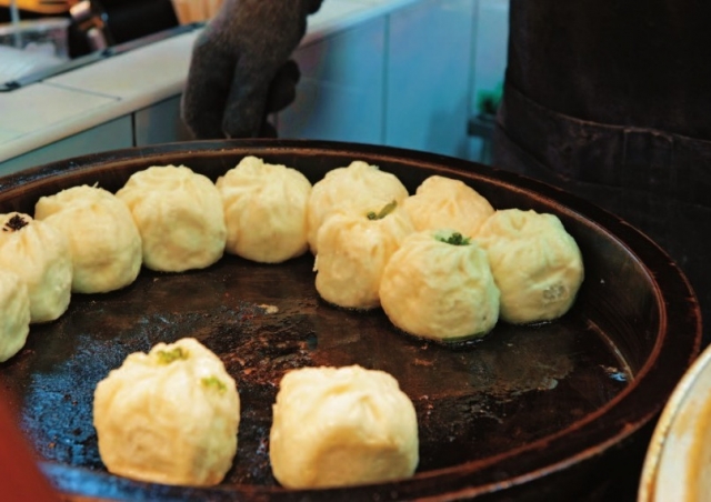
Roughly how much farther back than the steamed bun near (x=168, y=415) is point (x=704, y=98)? ~20.1cm
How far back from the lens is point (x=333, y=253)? ~81.4cm
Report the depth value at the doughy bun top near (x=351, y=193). ~85.4cm
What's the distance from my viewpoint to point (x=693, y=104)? ~85.3cm
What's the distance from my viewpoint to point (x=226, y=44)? ~97.2cm
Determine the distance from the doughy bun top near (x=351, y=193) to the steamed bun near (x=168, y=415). ~25.6cm
